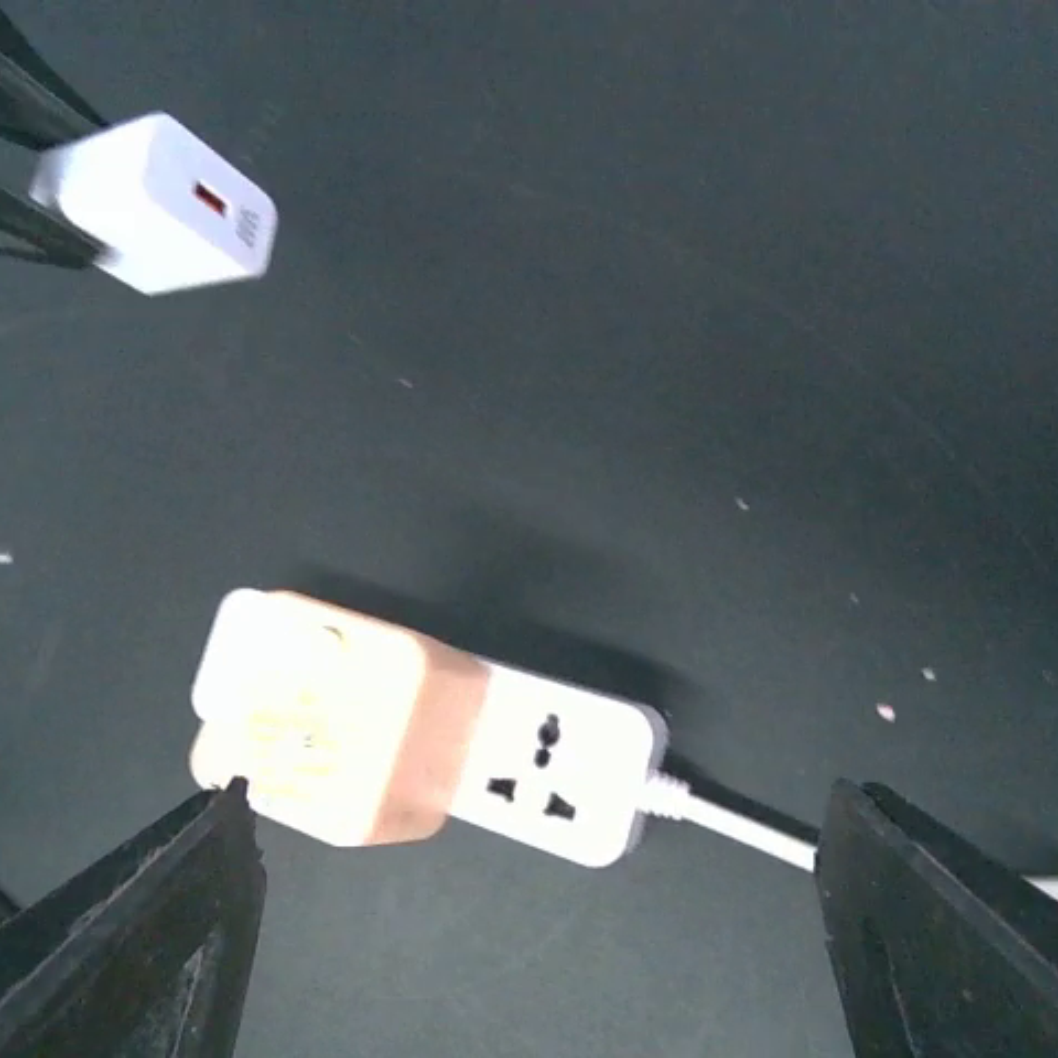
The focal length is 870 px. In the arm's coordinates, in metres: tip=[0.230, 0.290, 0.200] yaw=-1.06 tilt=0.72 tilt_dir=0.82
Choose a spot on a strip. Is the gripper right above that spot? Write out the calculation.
Strip: pixel (556, 772)
Where the gripper would land: (690, 766)
Gap right in the image ≈ -0.037 m
Gap up in the image ≈ -0.001 m
Image right, in the arm's axes = (cos(yaw), sin(yaw)) = (cos(-1.06), sin(-1.06)) = (0.489, -0.872)
Image up, in the arm's axes = (-sin(yaw), cos(yaw)) = (0.872, 0.489)
Move = gap right · image right + gap up · image up = -0.037 · (0.489, -0.872) + (-0.001) · (0.872, 0.489) = (-0.019, 0.032) m
Target = tip + move = (0.230, 0.290) + (-0.019, 0.032) = (0.211, 0.322) m
Length of the move = √((-0.019)² + 0.032²) = 0.037 m
Lined up (within 0.02 m)? 0.037 ≥ 0.02, so no
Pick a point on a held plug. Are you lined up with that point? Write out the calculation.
Held plug: pixel (159, 203)
Where the gripper would land: (690, 766)
Gap right in the image ≈ -0.127 m
Gap up in the image ≈ 0.152 m
Image right, in the arm's axes = (cos(yaw), sin(yaw)) = (cos(-1.06), sin(-1.06)) = (0.489, -0.872)
Image up, in the arm's axes = (-sin(yaw), cos(yaw)) = (0.872, 0.489)
Move = gap right · image right + gap up · image up = -0.127 · (0.489, -0.872) + 0.152 · (0.872, 0.489) = (0.070, 0.185) m
Target = tip + move = (0.230, 0.290) + (0.070, 0.185) = (0.300, 0.475) m
Length of the move = √(0.070² + 0.185²) = 0.198 m
Lined up (within 0.02 m)? 0.198 ≥ 0.02, so no
